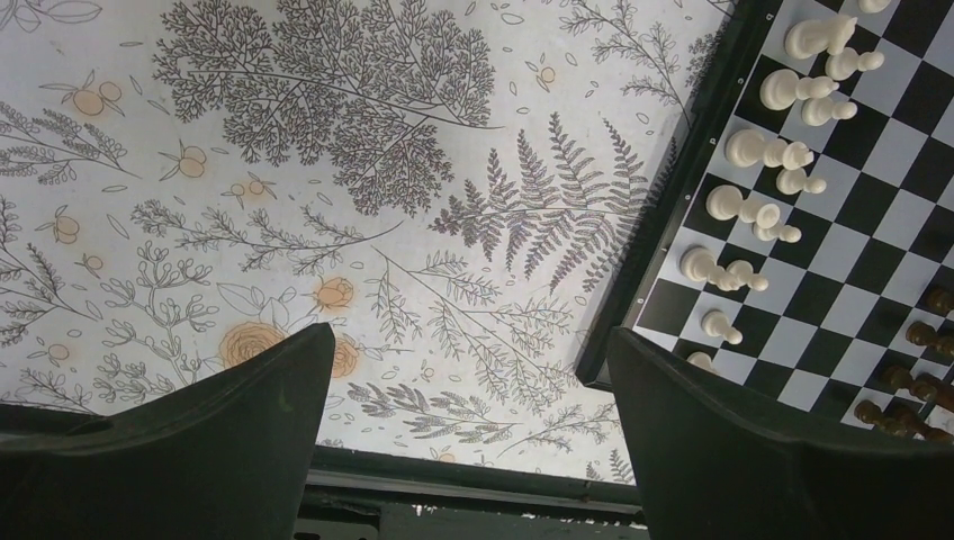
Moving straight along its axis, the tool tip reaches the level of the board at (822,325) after 9 cm.
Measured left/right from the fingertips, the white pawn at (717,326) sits 14 cm right.
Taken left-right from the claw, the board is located 23 cm right.
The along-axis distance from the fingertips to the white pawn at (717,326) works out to 8 cm.
